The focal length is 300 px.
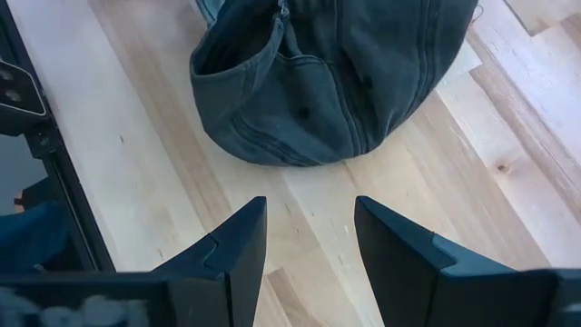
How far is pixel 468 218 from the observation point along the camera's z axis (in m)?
0.210

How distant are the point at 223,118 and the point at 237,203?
64mm

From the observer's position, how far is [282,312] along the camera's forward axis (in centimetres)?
20.6

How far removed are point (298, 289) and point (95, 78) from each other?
0.230m

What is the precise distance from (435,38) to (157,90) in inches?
8.00

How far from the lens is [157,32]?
9.52 inches

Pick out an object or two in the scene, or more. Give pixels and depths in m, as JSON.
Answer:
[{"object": "crown", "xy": [336, 82], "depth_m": 0.207}]

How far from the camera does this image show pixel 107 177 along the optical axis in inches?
8.90

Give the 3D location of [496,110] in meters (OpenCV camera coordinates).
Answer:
(0.156, -0.040, 0.220)

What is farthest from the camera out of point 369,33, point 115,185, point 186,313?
point 115,185

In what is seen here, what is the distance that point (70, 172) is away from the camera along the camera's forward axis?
8.90 inches

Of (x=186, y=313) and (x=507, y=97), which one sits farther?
(x=507, y=97)

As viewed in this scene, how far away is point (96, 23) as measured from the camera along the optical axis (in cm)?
24.6

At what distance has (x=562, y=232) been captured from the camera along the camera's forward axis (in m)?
0.205

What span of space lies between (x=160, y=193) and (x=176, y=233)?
33 millimetres

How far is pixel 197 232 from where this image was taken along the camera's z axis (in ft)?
0.713

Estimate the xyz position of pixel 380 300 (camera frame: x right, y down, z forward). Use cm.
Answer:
(2.7, 3.9, 8.5)

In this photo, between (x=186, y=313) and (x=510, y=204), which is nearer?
(x=186, y=313)
